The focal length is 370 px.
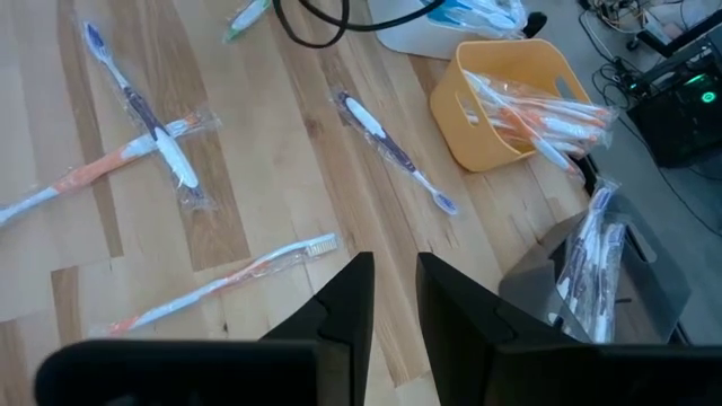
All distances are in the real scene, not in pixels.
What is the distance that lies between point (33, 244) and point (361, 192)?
0.265m

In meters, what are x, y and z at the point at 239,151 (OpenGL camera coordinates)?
(-0.115, 0.050, -0.342)

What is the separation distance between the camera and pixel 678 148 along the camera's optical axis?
2.382 metres

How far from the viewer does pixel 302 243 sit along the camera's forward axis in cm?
33.3

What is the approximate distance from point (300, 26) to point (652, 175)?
9.155 ft

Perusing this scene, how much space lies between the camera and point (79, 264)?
260 mm

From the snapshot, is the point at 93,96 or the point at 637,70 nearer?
the point at 93,96

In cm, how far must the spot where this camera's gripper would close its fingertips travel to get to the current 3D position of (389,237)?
26.5

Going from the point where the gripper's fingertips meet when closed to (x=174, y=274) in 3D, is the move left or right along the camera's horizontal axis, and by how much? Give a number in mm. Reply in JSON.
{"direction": "left", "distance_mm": 157}

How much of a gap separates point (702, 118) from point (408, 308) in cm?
289.9

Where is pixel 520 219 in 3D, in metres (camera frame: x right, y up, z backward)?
(0.200, -0.018, -0.460)

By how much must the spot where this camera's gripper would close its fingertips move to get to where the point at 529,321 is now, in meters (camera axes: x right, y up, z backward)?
(0.019, -0.003, 0.044)

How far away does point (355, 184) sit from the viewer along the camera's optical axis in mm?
380

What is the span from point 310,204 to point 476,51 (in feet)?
0.890

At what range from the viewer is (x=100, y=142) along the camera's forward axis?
0.969 ft

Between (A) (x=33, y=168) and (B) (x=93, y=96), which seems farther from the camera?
(B) (x=93, y=96)

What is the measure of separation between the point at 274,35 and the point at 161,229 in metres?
0.248

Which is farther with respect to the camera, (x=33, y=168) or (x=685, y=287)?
(x=685, y=287)

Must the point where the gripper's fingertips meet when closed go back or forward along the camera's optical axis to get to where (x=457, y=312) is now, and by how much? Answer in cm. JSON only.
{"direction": "back", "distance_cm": 3.8}

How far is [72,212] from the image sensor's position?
270 mm

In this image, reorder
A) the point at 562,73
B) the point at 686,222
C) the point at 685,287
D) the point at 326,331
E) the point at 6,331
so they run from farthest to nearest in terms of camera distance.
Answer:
the point at 686,222 > the point at 562,73 > the point at 685,287 > the point at 6,331 > the point at 326,331

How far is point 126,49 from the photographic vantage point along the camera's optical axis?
0.333m

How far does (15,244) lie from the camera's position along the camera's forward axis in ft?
0.820

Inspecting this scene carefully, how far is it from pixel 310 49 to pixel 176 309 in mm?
310

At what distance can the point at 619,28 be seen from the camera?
2.964 m

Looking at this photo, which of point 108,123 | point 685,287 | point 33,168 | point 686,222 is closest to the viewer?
point 33,168

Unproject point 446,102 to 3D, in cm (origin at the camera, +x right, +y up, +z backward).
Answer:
(10.0, 12.3, -43.5)
